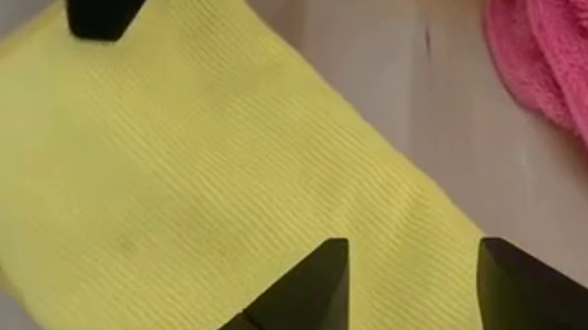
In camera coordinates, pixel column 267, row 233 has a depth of 16.0 centimeters.
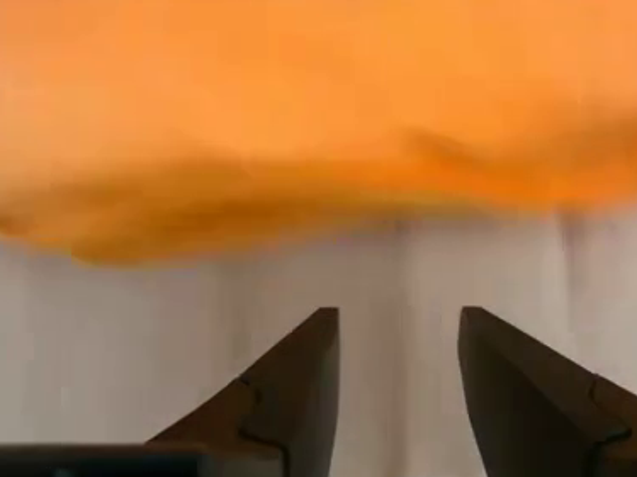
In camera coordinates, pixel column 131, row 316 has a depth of 14.0 centimeters.
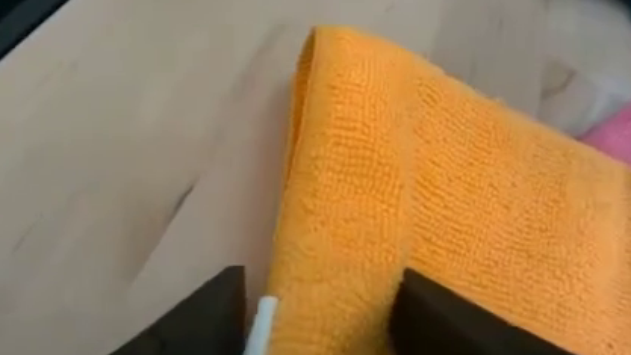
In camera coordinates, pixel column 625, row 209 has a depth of 15.0 centimeters.
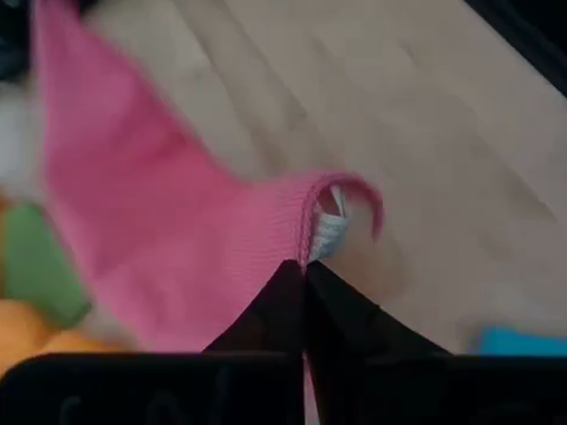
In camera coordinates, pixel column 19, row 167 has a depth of 40.4 centimeters.
